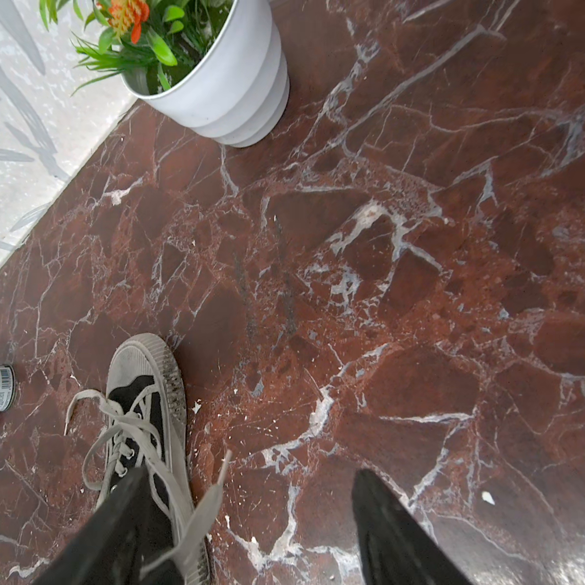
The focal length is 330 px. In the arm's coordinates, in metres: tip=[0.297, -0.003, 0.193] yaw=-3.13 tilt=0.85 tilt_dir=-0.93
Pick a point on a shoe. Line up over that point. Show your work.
Shoe: pixel (143, 405)
Spot straight below the gripper: (381, 405)
Gap right in the picture: about -0.210 m
Gap up in the picture: about -0.008 m
Picture right, in the arm's axes = (cos(yaw), sin(yaw)) = (cos(-3.13), sin(-3.13)) = (-1.000, -0.012)
Picture up, in the arm's axes = (-sin(yaw), cos(yaw)) = (0.012, -1.000)
Move = gap right * picture right + gap up * picture up = -0.210 * (-1.000, -0.012) + (-0.008) * (0.012, -1.000) = (0.210, 0.011) m
Target = tip + move = (0.297, -0.003) + (0.210, 0.011) = (0.507, 0.008) m
Length of the move = sqrt(0.210^2 + 0.011^2) = 0.210 m
Lined up before moving (within 0.02 m)? 0.210 >= 0.02, so no
